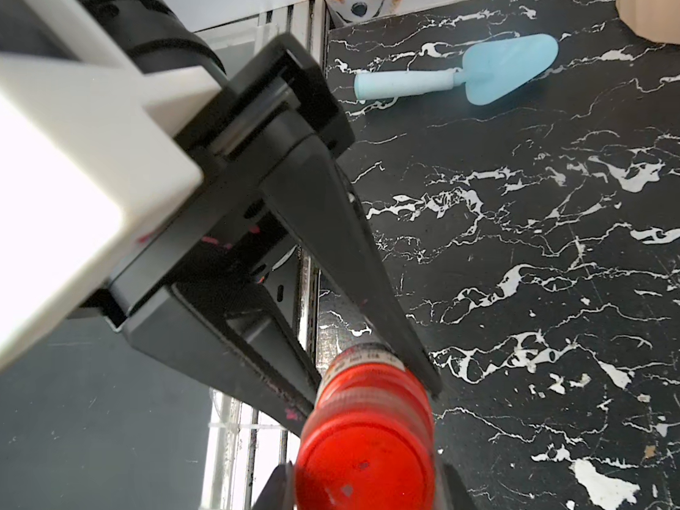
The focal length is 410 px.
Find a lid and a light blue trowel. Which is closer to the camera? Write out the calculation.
Lid: pixel (363, 485), depth ≈ 8.9 cm
Light blue trowel: pixel (466, 75), depth ≈ 41.8 cm
Compare the depths: 8.9 < 41.8
Closer to the camera: lid
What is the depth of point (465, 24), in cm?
45.2
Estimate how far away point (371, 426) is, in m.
0.088
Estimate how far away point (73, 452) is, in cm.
39.6
